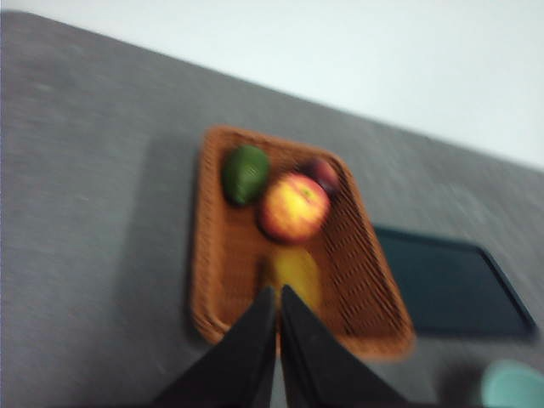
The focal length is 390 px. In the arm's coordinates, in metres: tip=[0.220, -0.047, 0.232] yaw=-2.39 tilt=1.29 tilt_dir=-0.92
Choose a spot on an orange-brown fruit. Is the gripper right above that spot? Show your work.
Orange-brown fruit: pixel (295, 270)
Where the gripper would land: below the picture
Offset right in the picture ~ 0.066 m
Offset up in the picture ~ 0.159 m
Picture right, in the arm's axes = (cos(yaw), sin(yaw)) = (cos(-2.39), sin(-2.39)) = (-0.731, -0.683)
Picture up, in the arm's axes = (-sin(yaw), cos(yaw)) = (0.683, -0.731)
Move = offset right * picture right + offset up * picture up = 0.066 * (-0.731, -0.683) + 0.159 * (0.683, -0.731) = (0.060, -0.161) m
Target = tip + move = (0.220, -0.047) + (0.060, -0.161) = (0.280, -0.208) m
Distance to move = sqrt(0.060**2 + (-0.161)**2) = 0.172 m
Lined up (within 0.02 m)? 0.172 >= 0.02, so no
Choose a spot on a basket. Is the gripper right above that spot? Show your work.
Basket: pixel (222, 281)
Where the gripper would land: below the picture
Offset right in the picture ~ 0.009 m
Offset up in the picture ~ 0.167 m
Picture right, in the arm's axes = (cos(yaw), sin(yaw)) = (cos(-2.39), sin(-2.39)) = (-0.731, -0.683)
Picture up, in the arm's axes = (-sin(yaw), cos(yaw)) = (0.683, -0.731)
Move = offset right * picture right + offset up * picture up = 0.009 * (-0.731, -0.683) + 0.167 * (0.683, -0.731) = (0.107, -0.128) m
Target = tip + move = (0.220, -0.047) + (0.107, -0.128) = (0.327, -0.175) m
Distance to move = sqrt(0.107**2 + (-0.128)**2) = 0.167 m
Lined up (within 0.02 m)? 0.167 >= 0.02, so no
